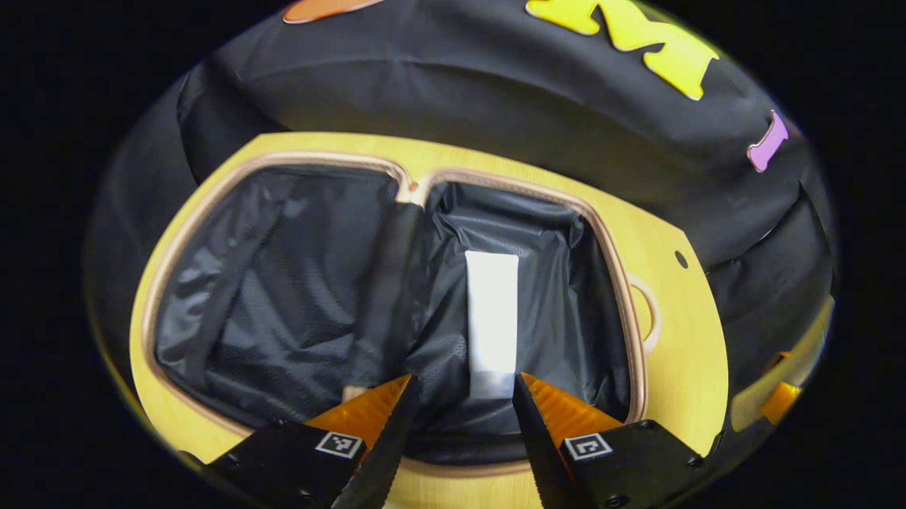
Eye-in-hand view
the white tube width	0.04m
the white tube depth from viewpoint	0.26m
